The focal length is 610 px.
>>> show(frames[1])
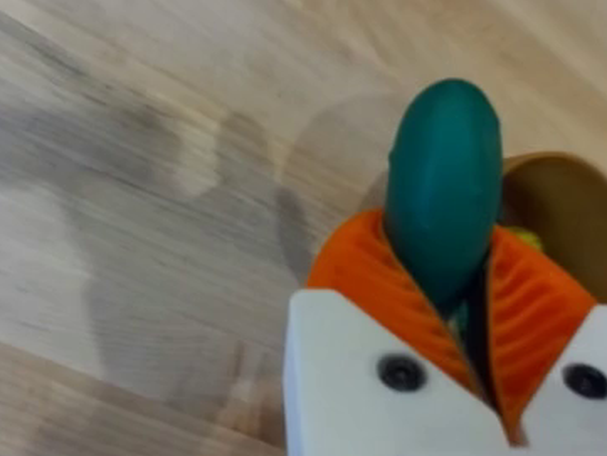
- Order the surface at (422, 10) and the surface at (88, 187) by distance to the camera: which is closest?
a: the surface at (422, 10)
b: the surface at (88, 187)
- b
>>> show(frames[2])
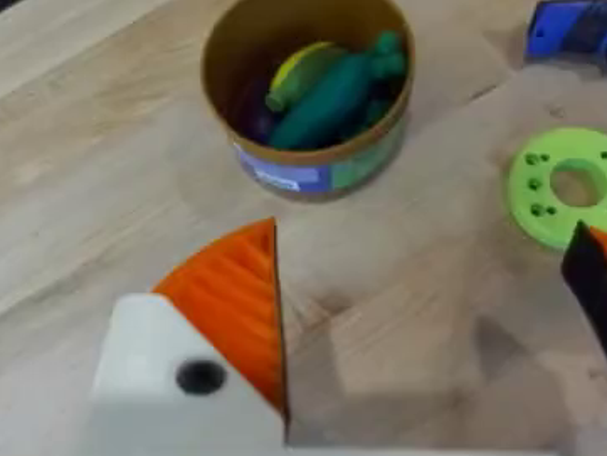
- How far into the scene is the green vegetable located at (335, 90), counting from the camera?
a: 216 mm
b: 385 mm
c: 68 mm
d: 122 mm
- b
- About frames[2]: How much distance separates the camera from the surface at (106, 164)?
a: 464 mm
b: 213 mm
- a
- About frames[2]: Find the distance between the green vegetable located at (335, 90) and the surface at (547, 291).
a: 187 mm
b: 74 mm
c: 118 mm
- a
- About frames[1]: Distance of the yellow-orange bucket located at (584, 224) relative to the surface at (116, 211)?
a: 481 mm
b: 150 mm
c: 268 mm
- c
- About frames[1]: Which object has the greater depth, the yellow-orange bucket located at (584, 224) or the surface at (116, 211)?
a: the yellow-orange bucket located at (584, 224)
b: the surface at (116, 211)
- a
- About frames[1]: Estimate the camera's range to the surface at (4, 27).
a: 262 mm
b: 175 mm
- a
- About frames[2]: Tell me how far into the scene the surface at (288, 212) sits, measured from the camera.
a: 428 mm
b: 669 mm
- a
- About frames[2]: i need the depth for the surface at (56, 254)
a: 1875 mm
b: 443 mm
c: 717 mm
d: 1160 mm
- b
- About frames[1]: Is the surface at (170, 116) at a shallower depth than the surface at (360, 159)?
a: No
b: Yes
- b
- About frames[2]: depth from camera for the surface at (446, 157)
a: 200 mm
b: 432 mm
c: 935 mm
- b
